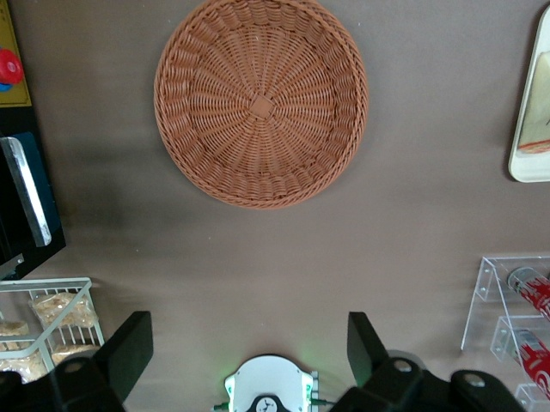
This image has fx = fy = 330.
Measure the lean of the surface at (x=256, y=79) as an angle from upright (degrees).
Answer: 89
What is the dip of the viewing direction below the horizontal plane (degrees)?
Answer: 69
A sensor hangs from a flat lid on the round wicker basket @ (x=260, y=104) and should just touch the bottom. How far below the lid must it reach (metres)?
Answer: 0.046
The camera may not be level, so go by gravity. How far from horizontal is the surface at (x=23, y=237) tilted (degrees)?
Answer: 90
